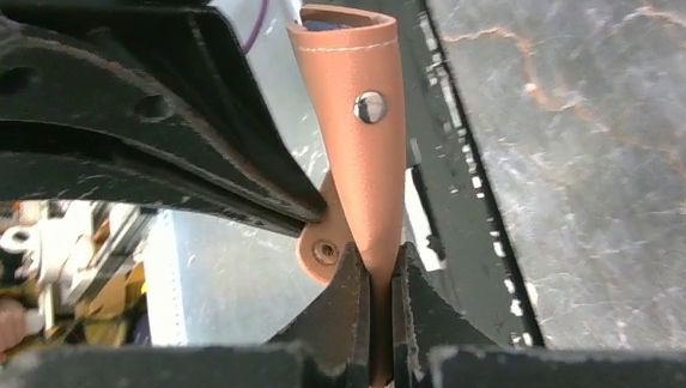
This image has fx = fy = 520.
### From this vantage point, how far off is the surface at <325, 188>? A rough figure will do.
0.19 metres.

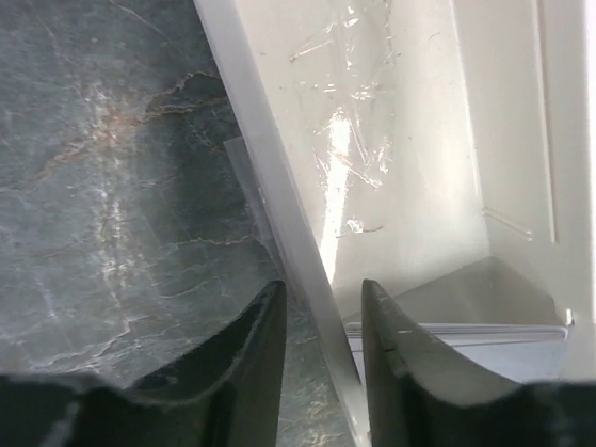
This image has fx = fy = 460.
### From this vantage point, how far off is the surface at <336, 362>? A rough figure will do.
0.14 metres.

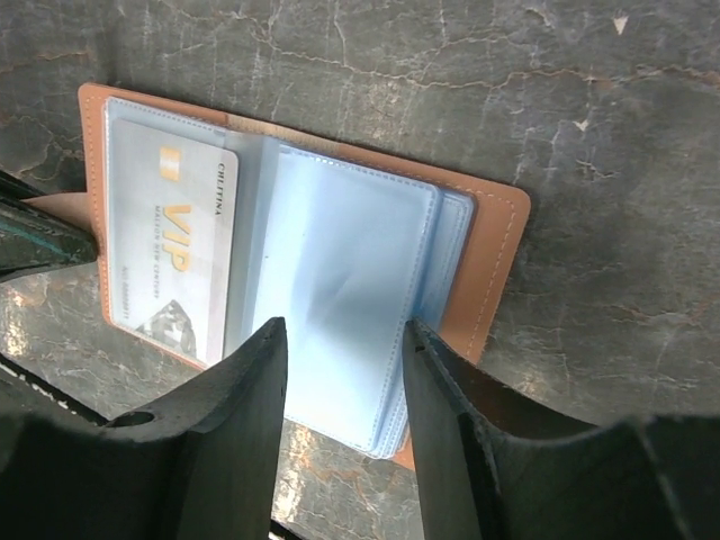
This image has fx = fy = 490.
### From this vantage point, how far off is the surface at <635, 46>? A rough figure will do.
0.12 metres.

